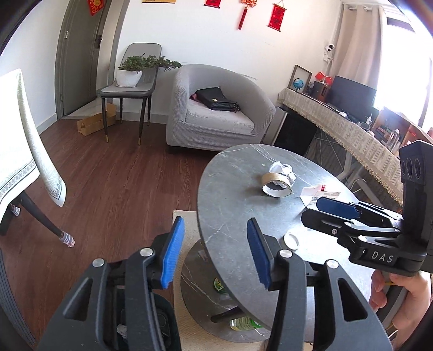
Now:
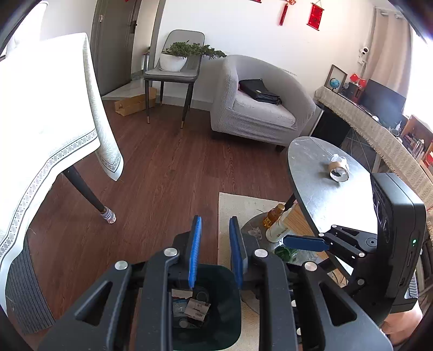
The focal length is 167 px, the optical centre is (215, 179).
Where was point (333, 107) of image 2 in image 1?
[297, 108]
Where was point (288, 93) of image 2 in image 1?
[246, 99]
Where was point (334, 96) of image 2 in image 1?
[298, 96]
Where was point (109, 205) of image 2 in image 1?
[67, 229]
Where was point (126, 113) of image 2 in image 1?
[87, 132]
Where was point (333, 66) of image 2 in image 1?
[296, 66]
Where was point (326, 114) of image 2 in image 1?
[291, 115]
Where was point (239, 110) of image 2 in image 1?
[191, 121]
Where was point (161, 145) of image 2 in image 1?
[117, 164]
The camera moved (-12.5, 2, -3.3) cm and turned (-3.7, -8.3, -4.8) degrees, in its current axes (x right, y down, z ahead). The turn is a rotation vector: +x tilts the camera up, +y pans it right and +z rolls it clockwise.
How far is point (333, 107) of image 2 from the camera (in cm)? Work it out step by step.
Same point in image 1: (297, 108)
Lens distortion: too large to triangulate
Depth ≈ 116.9 cm
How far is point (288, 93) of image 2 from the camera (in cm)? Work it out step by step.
Same point in image 1: (246, 99)
Lens distortion: too large to triangulate
Depth ≈ 112.7 cm
